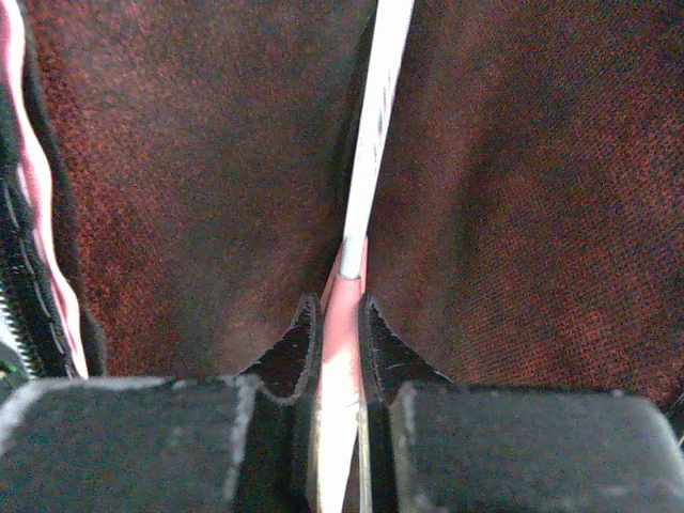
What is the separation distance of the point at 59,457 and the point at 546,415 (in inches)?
1.41

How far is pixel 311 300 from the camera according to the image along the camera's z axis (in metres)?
0.136

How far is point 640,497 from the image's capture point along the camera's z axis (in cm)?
2.7

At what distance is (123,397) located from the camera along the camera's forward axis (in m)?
0.032

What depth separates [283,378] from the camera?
0.256ft

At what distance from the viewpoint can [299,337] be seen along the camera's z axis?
0.339 ft

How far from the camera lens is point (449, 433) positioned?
35 mm

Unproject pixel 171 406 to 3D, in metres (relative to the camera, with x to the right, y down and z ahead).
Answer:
(-0.014, 0.012, 0.033)

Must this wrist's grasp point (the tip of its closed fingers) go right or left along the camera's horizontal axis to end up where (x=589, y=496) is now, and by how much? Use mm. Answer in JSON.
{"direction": "right", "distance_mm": 18}

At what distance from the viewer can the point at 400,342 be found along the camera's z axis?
98mm

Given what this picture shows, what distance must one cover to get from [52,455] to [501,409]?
0.033 metres

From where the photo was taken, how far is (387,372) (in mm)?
82

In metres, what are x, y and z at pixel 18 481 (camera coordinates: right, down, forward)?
(-0.022, 0.016, 0.028)

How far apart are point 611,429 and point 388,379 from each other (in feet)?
0.165

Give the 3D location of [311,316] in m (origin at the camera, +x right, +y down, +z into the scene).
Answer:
(-0.009, 0.018, 0.120)

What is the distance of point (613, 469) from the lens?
0.092 ft

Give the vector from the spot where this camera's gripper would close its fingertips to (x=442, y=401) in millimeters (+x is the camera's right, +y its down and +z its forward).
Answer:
(10, -4, -112)

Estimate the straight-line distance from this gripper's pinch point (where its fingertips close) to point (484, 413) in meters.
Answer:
0.118

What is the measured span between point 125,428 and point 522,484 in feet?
0.094
